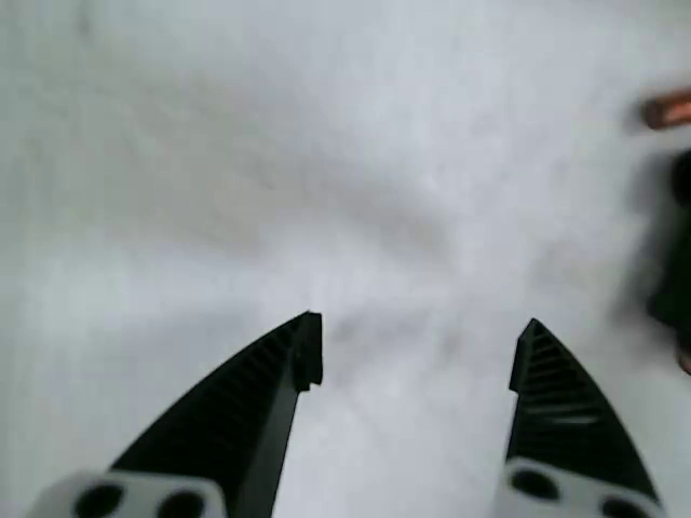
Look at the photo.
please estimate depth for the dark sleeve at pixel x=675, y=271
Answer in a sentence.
From the lens, the dark sleeve at pixel x=675, y=271 is about 14.9 centimetres away.
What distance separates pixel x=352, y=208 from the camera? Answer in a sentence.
Pixel x=352, y=208 is at a depth of 14.4 centimetres.
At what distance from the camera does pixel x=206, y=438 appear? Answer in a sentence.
In this image, the depth of pixel x=206, y=438 is roughly 8.9 centimetres.
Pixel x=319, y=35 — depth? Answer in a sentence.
The distance from the camera to pixel x=319, y=35 comes out to 13.2 centimetres.
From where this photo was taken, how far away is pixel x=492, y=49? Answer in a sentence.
The distance from the camera to pixel x=492, y=49 comes out to 13.4 centimetres.
